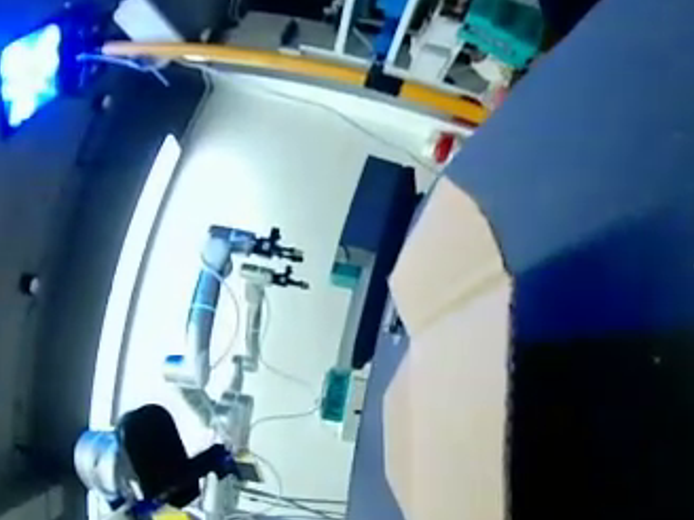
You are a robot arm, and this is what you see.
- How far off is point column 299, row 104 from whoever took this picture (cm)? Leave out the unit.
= 365.5
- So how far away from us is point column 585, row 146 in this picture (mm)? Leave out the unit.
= 213
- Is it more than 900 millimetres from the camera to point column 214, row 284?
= yes
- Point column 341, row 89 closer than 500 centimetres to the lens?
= yes
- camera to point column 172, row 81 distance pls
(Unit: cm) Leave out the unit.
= 347.7
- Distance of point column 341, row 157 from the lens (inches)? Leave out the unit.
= 140.1
